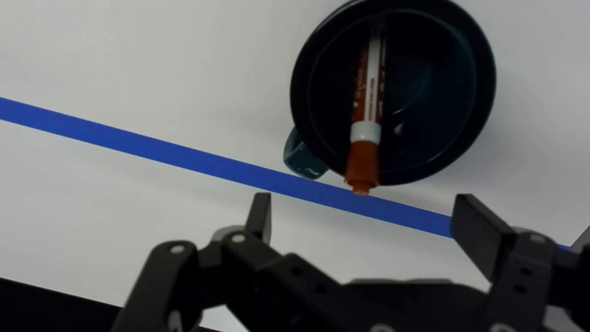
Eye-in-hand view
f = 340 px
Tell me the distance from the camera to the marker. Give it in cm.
19.2 centimetres

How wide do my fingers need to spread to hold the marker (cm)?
1.7 centimetres

